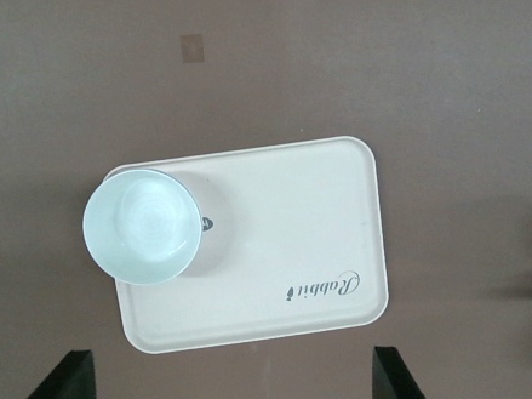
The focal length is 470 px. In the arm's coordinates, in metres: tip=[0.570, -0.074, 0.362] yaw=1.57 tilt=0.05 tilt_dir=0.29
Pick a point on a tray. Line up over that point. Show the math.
Tray: at (290, 262)
Spot straight below the gripper: (251, 191)
Error right in the image ~ 0.042 m
Error up in the image ~ -0.084 m
Image right, in the arm's axes = (cos(yaw), sin(yaw)) = (cos(1.57), sin(1.57)) = (0.001, 1.000)
Image up, in the arm's axes = (-sin(yaw), cos(yaw)) = (-1.000, 0.001)
Move = error right * image right + error up * image up = 0.042 * (0.001, 1.000) + (-0.084) * (-1.000, 0.001) = (0.084, 0.042) m
Goal = tip + move = (0.570, -0.074) + (0.084, 0.042) = (0.654, -0.032) m
Distance to move = sqrt(0.084**2 + 0.042**2) = 0.094 m
Lined up to begin with (within 0.02 m)? 0.094 >= 0.02, so no
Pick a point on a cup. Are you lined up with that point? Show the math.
Cup: at (144, 223)
Spot straight below the gripper: (251, 191)
Error right in the image ~ -0.117 m
Error up in the image ~ -0.031 m
Image right, in the arm's axes = (cos(yaw), sin(yaw)) = (cos(1.57), sin(1.57)) = (0.001, 1.000)
Image up, in the arm's axes = (-sin(yaw), cos(yaw)) = (-1.000, 0.001)
Move = error right * image right + error up * image up = -0.117 * (0.001, 1.000) + (-0.031) * (-1.000, 0.001) = (0.031, -0.117) m
Goal = tip + move = (0.570, -0.074) + (0.031, -0.117) = (0.601, -0.191) m
Distance to move = sqrt(0.031**2 + (-0.117)**2) = 0.121 m
Lined up (within 0.02 m)? 0.121 >= 0.02, so no
